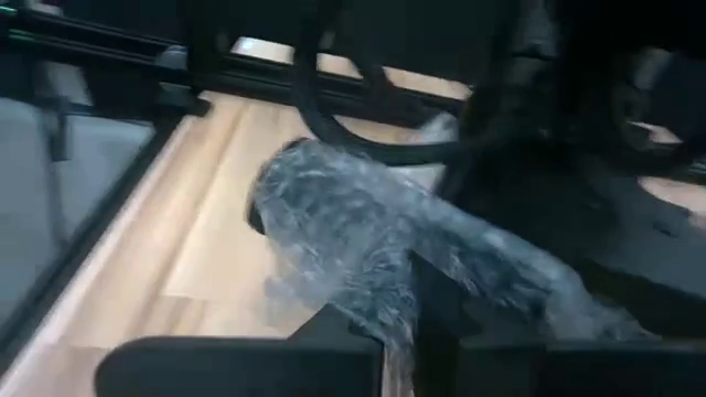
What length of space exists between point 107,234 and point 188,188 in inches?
2.79

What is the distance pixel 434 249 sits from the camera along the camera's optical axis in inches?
3.66

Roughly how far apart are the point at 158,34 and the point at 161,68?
0.044 meters

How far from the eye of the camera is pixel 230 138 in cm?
36.9

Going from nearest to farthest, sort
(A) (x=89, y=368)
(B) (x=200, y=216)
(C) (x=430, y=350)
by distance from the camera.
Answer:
(C) (x=430, y=350) → (A) (x=89, y=368) → (B) (x=200, y=216)

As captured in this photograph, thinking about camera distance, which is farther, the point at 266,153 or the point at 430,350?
the point at 266,153

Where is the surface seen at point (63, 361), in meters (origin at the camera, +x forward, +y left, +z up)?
(0.193, 0.156, -0.088)

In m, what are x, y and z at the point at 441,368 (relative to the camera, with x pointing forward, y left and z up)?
(0.064, -0.016, -0.030)

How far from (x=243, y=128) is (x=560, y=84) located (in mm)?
329

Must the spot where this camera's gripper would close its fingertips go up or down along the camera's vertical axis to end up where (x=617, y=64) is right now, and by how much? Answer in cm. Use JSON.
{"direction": "up", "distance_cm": 6.2}

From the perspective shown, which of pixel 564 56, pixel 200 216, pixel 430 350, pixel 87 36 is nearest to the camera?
pixel 430 350

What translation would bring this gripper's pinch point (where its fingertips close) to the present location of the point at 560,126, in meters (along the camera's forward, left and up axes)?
(0.012, -0.061, 0.044)

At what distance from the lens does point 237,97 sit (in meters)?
0.432

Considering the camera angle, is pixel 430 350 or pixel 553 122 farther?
pixel 553 122

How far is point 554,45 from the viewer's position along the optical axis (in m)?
0.118

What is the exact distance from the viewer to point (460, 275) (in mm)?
90

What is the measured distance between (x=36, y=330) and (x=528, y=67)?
279 millimetres

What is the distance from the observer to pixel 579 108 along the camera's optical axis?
11.9cm

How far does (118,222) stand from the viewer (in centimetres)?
26.6

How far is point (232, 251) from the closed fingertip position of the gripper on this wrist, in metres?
0.188

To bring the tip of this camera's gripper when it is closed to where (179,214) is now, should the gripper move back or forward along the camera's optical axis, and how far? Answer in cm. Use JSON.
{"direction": "forward", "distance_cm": 17.4}

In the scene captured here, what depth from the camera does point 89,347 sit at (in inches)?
7.88

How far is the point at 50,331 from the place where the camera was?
0.662 feet

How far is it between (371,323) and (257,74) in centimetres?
43.1

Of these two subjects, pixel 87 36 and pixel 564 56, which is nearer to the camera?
pixel 564 56

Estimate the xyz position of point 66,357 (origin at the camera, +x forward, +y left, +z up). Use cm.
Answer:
(19.4, 15.5, -8.6)

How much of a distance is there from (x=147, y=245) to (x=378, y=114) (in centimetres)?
29.3
